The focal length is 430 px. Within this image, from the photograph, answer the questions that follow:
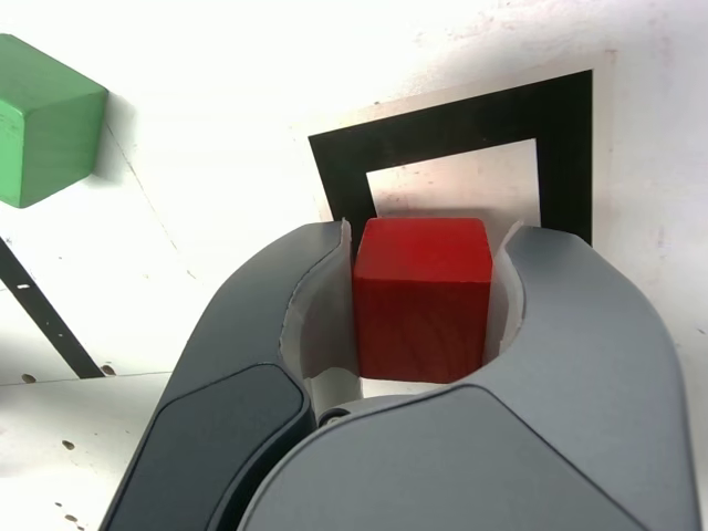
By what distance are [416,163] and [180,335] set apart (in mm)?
154

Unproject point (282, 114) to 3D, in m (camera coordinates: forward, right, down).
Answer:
(0.160, -0.025, -0.056)

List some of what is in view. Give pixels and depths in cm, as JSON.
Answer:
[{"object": "red cube", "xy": [423, 297], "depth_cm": 11.8}]

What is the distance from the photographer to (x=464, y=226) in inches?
5.57

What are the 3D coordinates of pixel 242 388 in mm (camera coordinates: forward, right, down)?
(71, -18, 20)

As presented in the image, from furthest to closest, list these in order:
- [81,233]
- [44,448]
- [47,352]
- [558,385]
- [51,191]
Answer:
[44,448] > [47,352] > [81,233] > [51,191] > [558,385]

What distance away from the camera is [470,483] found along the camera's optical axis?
0.167 ft

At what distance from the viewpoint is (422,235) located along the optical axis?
0.139 m

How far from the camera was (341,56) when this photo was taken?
0.147 m

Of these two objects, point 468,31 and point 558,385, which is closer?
point 558,385

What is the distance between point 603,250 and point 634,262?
13 mm

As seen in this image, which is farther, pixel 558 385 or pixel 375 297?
pixel 375 297

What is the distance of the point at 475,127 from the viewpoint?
0.499 feet

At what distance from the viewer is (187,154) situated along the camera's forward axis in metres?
0.175

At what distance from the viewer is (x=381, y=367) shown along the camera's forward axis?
13.1 centimetres

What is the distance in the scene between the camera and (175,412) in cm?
6.9

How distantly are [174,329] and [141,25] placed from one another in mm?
143

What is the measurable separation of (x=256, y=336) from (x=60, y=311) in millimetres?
211
